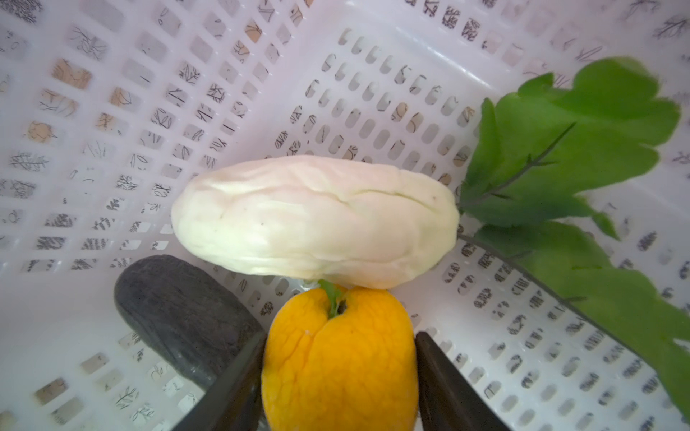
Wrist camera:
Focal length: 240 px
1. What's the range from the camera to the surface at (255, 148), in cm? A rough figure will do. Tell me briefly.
From where the picture was taken, the surface at (255, 148) is about 14 cm away.
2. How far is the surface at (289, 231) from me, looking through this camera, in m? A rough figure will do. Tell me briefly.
The camera sees the surface at (289, 231) at a depth of 0.09 m.
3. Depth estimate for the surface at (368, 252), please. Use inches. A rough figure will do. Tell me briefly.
The estimated depth of the surface at (368, 252) from the camera is 4 in.
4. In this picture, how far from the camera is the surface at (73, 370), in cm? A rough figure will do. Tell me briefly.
The surface at (73, 370) appears at a camera distance of 10 cm.
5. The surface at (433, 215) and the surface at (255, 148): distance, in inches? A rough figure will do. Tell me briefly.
A string stretched from the surface at (433, 215) to the surface at (255, 148) would measure 4 in.
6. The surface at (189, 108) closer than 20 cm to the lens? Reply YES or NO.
YES
